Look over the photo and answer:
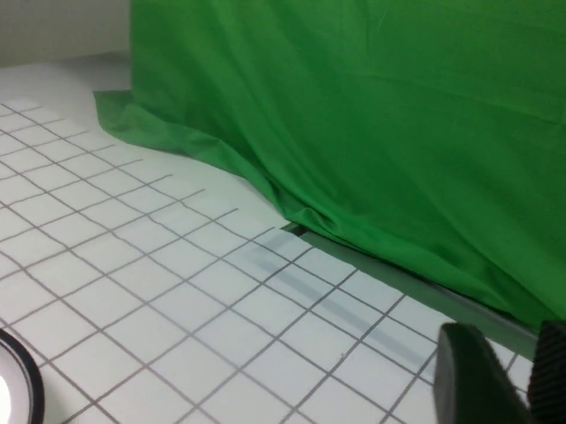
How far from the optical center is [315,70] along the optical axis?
19.14 inches

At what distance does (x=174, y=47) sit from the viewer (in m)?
0.578

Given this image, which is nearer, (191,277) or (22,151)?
(191,277)

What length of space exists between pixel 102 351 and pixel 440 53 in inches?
12.61

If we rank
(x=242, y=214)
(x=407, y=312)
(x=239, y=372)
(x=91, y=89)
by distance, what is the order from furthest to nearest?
(x=91, y=89), (x=242, y=214), (x=407, y=312), (x=239, y=372)

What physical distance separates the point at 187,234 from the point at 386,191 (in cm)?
18.0

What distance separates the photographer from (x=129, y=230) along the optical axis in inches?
17.62

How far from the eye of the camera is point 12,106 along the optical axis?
60.8 cm

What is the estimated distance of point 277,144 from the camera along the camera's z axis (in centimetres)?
53.8

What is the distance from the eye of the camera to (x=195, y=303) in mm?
386

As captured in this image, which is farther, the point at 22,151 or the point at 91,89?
the point at 91,89

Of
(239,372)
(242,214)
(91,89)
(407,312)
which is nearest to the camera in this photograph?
(239,372)

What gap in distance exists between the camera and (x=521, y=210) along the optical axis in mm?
415

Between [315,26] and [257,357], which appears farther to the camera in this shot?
[315,26]

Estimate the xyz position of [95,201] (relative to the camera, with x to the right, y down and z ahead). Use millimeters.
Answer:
(-164, -9, 475)

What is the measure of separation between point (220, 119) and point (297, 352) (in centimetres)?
29.4

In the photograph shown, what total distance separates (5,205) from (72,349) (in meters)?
0.174

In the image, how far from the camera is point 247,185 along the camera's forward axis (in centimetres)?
54.1

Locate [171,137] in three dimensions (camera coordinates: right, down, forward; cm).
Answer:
(-11.8, -7.9, 57.6)

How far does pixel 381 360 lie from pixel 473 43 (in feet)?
0.777

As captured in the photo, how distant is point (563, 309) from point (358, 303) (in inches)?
6.56

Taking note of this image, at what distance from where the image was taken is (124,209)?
47.0 centimetres

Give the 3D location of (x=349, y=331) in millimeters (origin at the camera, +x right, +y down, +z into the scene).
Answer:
(48, 86, 382)
